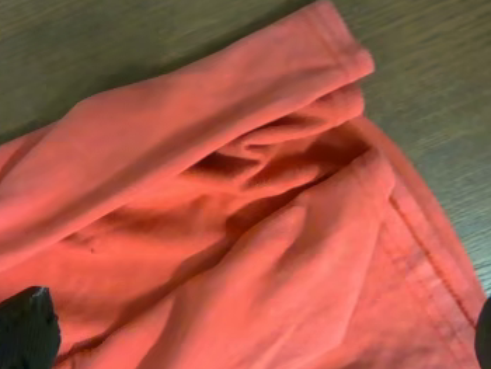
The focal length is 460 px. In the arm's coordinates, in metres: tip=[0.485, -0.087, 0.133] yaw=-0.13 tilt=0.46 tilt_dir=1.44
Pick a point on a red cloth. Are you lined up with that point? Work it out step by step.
Red cloth: at (219, 216)
Spot straight below the gripper: (267, 227)
Offset right in the picture ≈ -0.024 m
Offset up in the picture ≈ 0.004 m
Picture right, in the arm's axes = (cos(yaw), sin(yaw)) = (cos(-0.13), sin(-0.13)) = (0.992, -0.130)
Picture up, in the arm's axes = (-sin(yaw), cos(yaw)) = (0.130, 0.992)
Move = offset right × picture right + offset up × picture up = -0.024 × (0.992, -0.130) + 0.004 × (0.130, 0.992) = (-0.023, 0.007) m
Target = tip + move = (0.485, -0.087) + (-0.023, 0.007) = (0.462, -0.080) m
Length of the move = √((-0.023)² + 0.007²) = 0.024 m
Lined up (within 0.02 m)? 0.024 ≥ 0.02, so no
